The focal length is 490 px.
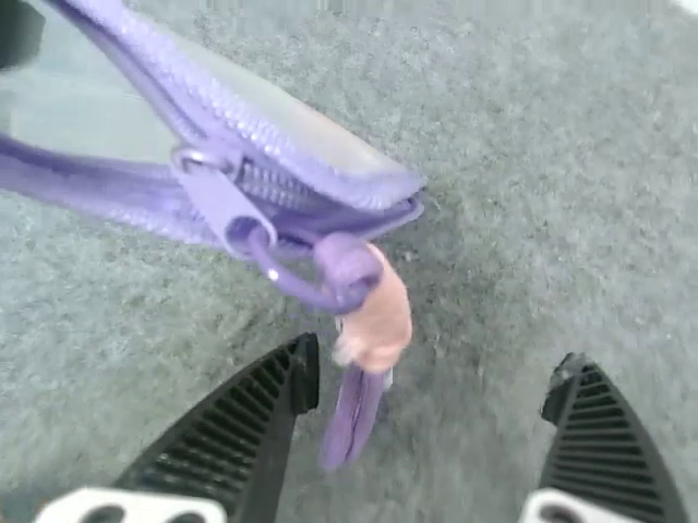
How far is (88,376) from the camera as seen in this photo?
235 millimetres

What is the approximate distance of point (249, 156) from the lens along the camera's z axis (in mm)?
94

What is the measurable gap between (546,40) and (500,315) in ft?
0.657

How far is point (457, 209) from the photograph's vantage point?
27.7cm

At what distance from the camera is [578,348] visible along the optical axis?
24.7cm

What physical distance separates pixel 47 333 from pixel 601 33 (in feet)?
1.255

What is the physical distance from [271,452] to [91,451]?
17.0 cm

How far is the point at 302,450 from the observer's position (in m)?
0.225

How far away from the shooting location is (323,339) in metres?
0.245

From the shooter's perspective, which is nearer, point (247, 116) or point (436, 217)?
point (247, 116)

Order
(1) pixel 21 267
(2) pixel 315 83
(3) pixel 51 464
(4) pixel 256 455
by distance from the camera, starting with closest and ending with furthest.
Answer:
1. (4) pixel 256 455
2. (3) pixel 51 464
3. (1) pixel 21 267
4. (2) pixel 315 83

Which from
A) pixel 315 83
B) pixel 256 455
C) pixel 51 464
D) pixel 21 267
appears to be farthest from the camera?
pixel 315 83

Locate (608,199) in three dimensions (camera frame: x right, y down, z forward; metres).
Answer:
(0.142, -0.036, 0.282)

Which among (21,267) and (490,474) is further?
(21,267)

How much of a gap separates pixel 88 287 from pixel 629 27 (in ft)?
1.241

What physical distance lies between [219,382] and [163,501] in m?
0.167

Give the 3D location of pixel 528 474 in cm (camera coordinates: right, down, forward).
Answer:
(7.6, 9.6, 22.3)

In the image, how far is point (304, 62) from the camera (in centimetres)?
31.9

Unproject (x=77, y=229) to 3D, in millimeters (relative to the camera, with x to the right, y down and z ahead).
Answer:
(-153, -18, 267)

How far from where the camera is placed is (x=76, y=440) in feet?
0.733

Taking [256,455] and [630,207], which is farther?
[630,207]

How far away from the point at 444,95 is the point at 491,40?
5.9 cm

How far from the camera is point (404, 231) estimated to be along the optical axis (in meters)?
0.271
